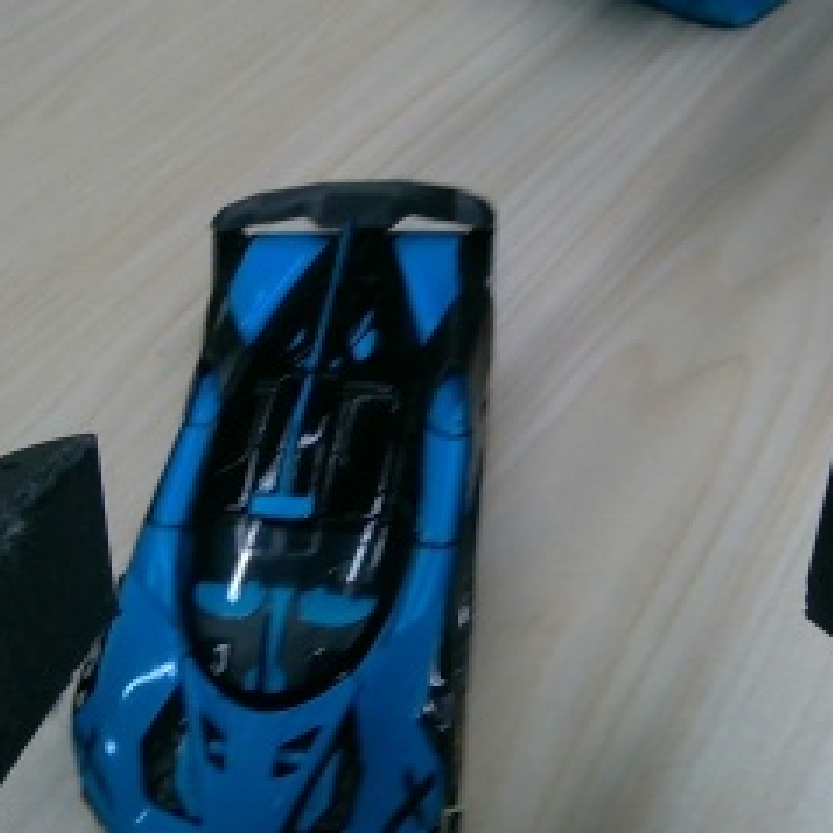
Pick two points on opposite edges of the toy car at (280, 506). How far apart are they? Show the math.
Physical span: about 6.4 cm
Edges: (154, 497), (475, 520)
Span in pixels = sqrt((475 - 154)^2 + (520 - 497)^2) = 322 px
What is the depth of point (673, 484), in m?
0.166
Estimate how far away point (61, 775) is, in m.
0.149
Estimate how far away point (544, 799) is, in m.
0.135
